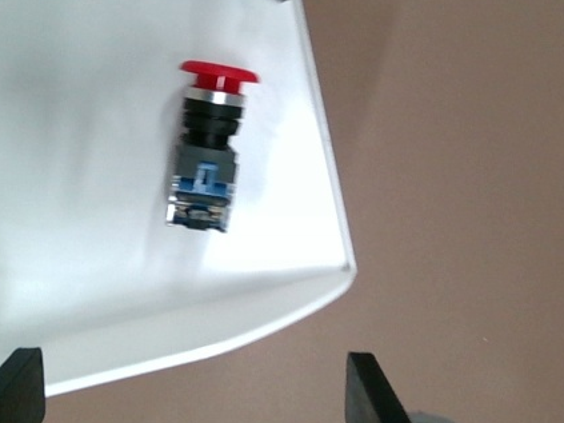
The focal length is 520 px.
distance from camera to the point at (x=538, y=88)? 0.434 m
I want to know how far the point at (x=352, y=364) is from the camera. 0.145 m
Depth of the point at (x=116, y=388) minus depth of the point at (x=50, y=8)? 0.169 m
